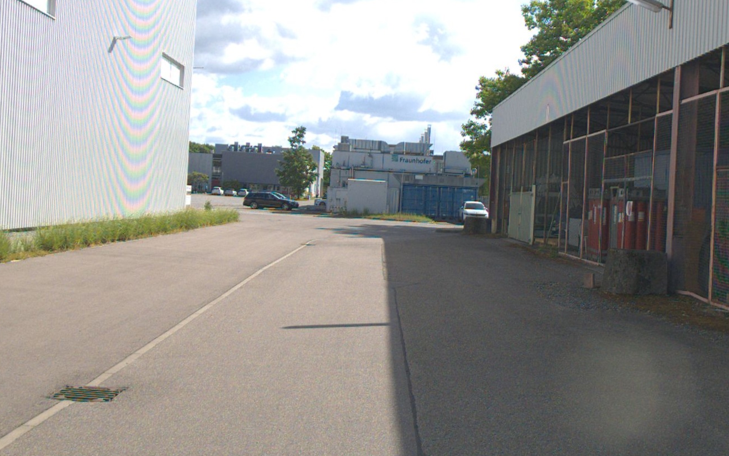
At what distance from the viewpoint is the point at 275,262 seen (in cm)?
2125

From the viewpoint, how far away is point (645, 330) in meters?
11.0

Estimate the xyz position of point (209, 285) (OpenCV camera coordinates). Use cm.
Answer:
(-262, 92, 1531)

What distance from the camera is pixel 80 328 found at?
33.5ft

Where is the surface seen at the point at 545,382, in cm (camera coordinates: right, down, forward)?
(157, 127, 778)

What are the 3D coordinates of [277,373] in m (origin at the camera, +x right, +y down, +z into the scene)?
(-0.78, 1.24, 8.08)

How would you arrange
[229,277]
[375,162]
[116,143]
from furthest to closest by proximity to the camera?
1. [375,162]
2. [116,143]
3. [229,277]

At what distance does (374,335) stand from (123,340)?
2759mm

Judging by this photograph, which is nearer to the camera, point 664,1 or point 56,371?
point 56,371

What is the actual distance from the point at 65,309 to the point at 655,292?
9520 millimetres

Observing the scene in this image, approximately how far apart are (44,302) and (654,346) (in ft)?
25.1

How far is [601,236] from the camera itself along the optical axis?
2212 cm

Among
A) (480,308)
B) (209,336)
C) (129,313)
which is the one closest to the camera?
(209,336)

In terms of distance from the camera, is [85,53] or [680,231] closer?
[680,231]

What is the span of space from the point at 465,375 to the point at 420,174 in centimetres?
6907

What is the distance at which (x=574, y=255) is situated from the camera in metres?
25.0

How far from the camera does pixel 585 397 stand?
7181 mm

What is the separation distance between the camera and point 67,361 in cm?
849

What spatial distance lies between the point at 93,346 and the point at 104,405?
2428mm

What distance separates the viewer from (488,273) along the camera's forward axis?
19105 mm

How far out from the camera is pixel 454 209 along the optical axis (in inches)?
2784

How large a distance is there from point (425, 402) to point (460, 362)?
1.98 meters

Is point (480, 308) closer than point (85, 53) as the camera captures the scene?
Yes
